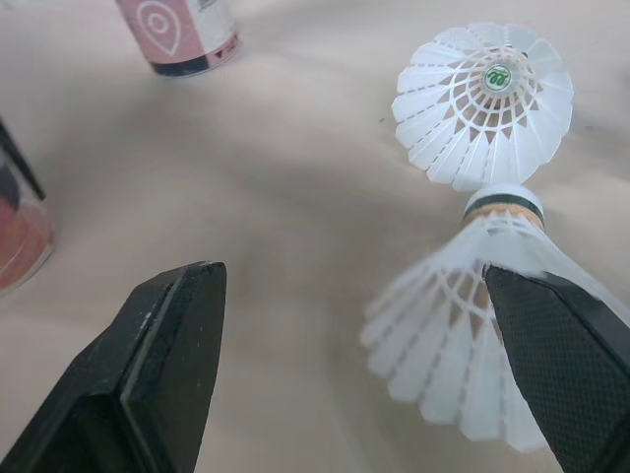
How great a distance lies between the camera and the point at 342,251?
0.478ft

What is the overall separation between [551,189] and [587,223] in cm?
2.0

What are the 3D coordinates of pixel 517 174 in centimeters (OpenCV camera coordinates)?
(8.1, -2.5, 15.4)

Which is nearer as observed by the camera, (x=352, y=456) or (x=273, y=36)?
(x=352, y=456)

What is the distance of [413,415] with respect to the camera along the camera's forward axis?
105 mm

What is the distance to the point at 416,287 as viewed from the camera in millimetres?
131

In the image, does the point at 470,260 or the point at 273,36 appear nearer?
the point at 470,260

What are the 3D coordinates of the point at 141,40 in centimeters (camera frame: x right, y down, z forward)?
(-10.7, -12.0, 23.4)

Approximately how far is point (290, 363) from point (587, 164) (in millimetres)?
146

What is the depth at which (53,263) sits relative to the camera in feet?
0.561

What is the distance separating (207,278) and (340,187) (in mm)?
99

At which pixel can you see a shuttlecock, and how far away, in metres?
[458, 335], 0.116 metres

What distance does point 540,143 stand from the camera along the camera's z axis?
0.152 meters

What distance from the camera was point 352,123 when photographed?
0.650ft

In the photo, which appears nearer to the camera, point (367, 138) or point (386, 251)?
point (386, 251)

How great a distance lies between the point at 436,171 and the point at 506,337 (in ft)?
0.306

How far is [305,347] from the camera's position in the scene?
0.121m

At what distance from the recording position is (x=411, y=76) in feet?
0.553
